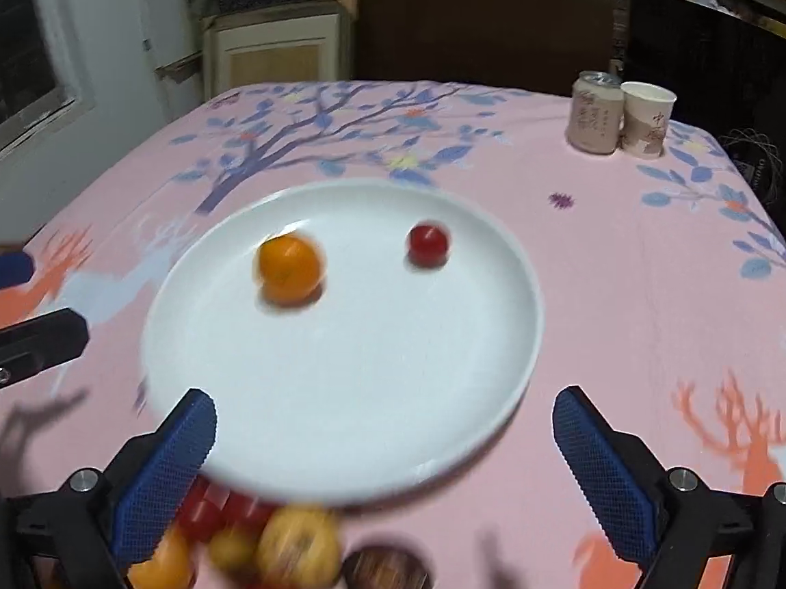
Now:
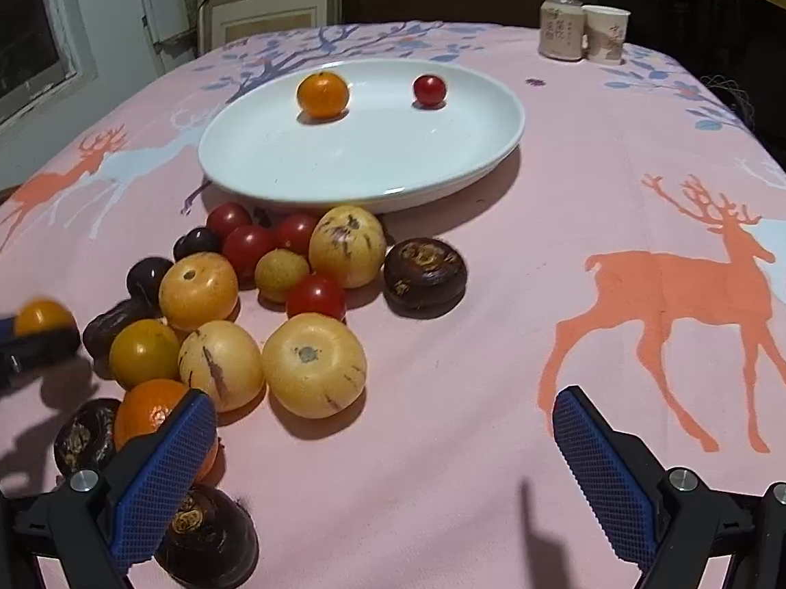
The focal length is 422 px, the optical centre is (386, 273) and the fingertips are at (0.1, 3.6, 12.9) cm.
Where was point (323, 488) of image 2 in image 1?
out of view
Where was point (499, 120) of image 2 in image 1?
[511, 309]
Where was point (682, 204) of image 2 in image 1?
[710, 430]
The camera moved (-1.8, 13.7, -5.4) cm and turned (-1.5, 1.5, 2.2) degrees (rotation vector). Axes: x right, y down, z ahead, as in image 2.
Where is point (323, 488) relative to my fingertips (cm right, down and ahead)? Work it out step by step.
In image 1: out of view, so can't triangulate
Estimated depth ~ 14.5 cm
Right of the camera ~ -2.4 cm
Down from the camera ~ 8.2 cm
Offset = (right, down, depth) - fingertips = (-2.4, 8.2, 14.5) - (0.1, 3.6, 12.9) = (-2.5, 4.6, 1.6) cm
Between the fingers? no
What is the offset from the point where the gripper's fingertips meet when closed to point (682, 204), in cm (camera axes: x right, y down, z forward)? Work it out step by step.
In image 1: (710, 430)
Lens distortion: too large to triangulate
Estimated depth ~ 25.3 cm
Right of the camera ~ 21.9 cm
Down from the camera ~ -5.1 cm
Offset = (right, down, depth) - fingertips = (21.9, -5.1, 25.3) - (0.1, 3.6, 12.9) = (21.8, -8.7, 12.4) cm
Between the fingers? no
